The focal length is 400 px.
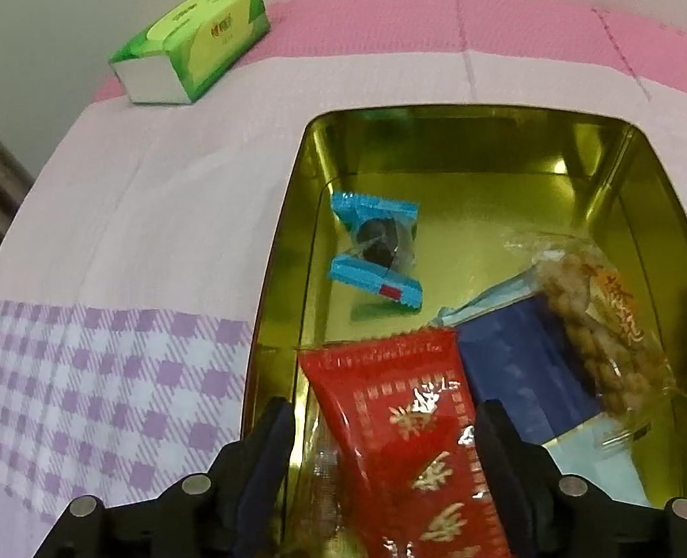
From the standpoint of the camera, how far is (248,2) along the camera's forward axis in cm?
32.4

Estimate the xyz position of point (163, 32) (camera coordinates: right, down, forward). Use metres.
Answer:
(-0.166, -0.221, 0.288)

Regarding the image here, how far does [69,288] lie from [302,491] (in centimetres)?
21.8

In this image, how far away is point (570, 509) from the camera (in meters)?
0.061

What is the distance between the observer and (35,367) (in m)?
0.213

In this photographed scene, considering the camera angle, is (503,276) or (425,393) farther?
(503,276)

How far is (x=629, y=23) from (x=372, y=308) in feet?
1.444

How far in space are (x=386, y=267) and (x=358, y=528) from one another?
10.8cm

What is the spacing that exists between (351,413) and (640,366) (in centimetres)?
11.5

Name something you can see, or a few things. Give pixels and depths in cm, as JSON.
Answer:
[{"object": "navy packet", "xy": [519, 376], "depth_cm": 14.4}, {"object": "red snack packet", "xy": [421, 467], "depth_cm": 12.6}, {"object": "green tissue box", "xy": [195, 41], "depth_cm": 29.1}, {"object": "blue-wrapped candy", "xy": [378, 258], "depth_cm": 17.8}]

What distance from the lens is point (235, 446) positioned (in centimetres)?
8.9

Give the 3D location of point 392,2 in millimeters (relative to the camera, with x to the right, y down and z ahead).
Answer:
(45, -299, 362)

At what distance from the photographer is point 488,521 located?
11.8 centimetres

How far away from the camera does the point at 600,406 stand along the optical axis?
0.129 metres

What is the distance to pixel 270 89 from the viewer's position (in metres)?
0.305

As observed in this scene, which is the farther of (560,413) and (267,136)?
(267,136)

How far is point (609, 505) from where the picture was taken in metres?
0.059

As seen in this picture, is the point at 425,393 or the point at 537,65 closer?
the point at 425,393
